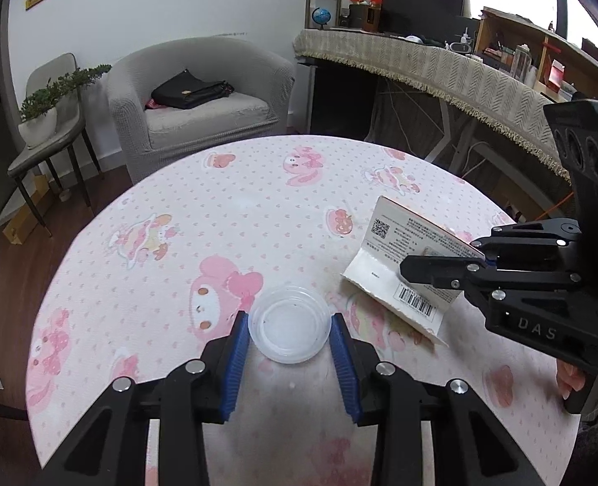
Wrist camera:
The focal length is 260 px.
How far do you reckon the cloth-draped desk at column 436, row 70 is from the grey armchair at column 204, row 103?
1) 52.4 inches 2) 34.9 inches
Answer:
2)
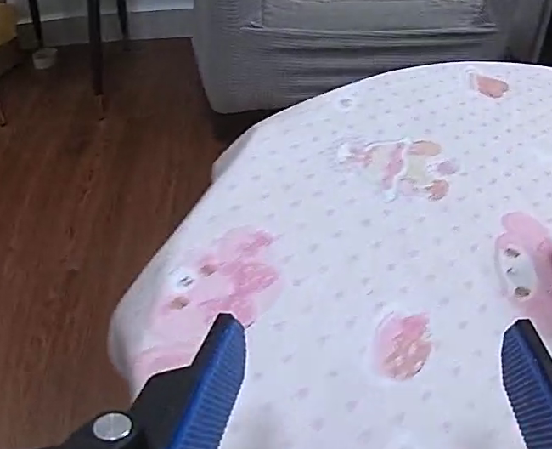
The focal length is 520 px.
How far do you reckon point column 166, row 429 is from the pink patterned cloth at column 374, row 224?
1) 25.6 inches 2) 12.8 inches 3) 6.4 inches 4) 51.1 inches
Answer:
3)
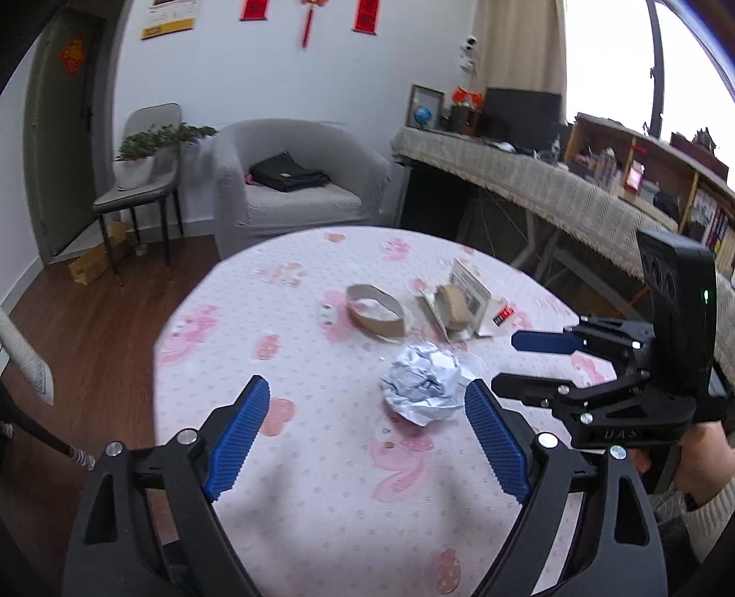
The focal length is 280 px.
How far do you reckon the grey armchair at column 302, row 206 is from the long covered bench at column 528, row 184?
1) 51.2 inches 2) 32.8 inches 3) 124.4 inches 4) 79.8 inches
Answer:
2)
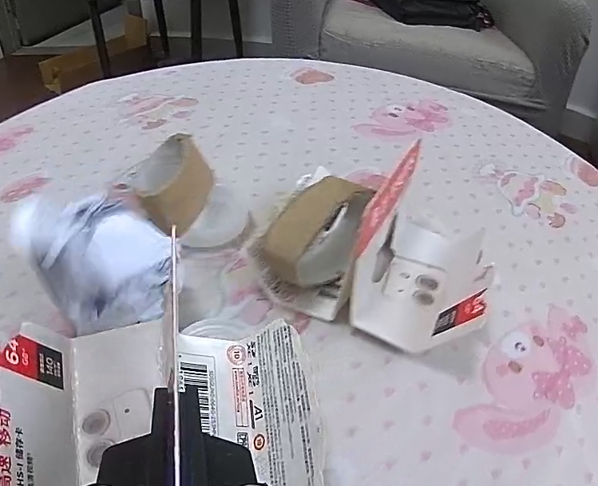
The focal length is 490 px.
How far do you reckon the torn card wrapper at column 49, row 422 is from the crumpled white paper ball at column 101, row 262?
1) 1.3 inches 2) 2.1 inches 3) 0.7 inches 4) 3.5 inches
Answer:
2)
